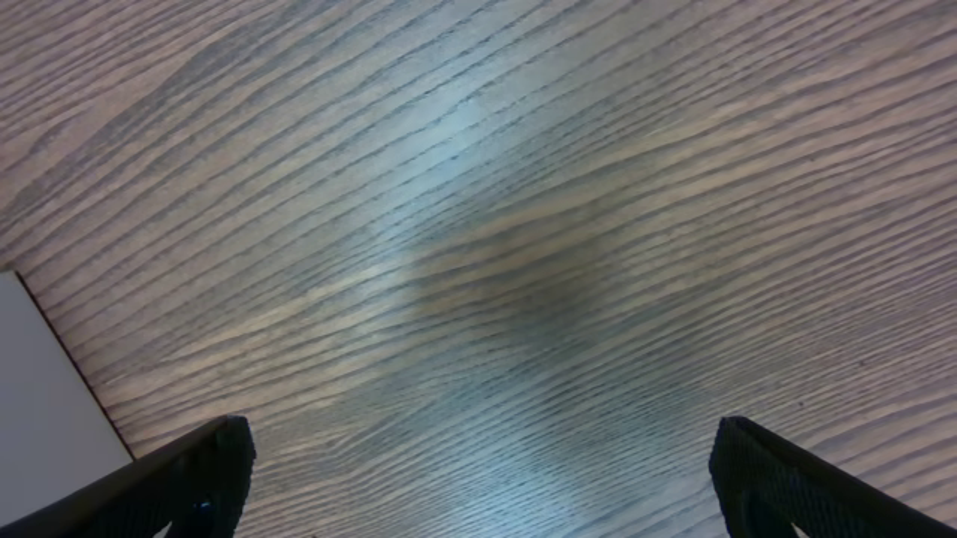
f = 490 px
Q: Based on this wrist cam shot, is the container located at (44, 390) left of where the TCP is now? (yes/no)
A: yes
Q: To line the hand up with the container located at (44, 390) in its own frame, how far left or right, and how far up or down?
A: 198 millimeters left; 72 millimeters down
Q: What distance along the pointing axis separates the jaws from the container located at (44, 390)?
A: 104 millimeters
